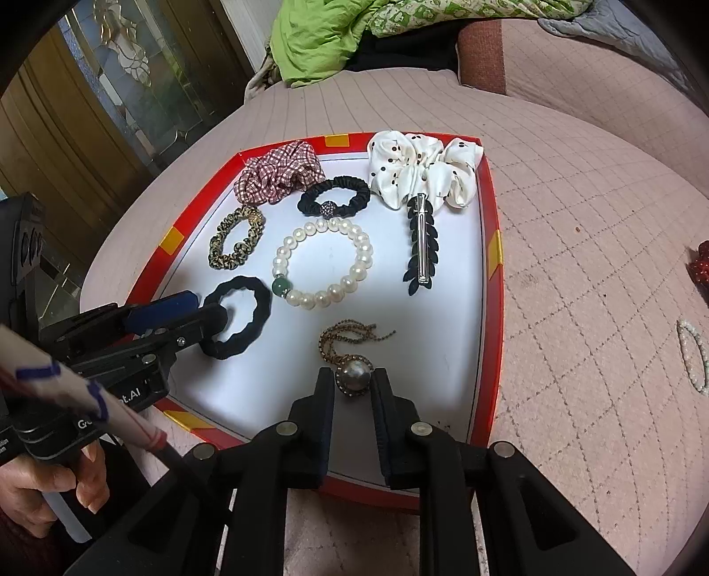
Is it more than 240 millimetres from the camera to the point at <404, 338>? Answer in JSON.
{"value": false}

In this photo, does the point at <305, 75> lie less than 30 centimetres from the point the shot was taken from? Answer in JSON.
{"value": false}

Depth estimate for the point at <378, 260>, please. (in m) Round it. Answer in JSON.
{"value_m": 0.17}

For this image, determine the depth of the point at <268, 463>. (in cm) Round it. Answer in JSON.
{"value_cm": 6}

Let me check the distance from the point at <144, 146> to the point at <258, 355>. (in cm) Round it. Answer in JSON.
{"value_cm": 97}

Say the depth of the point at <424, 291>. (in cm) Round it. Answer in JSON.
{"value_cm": 15}

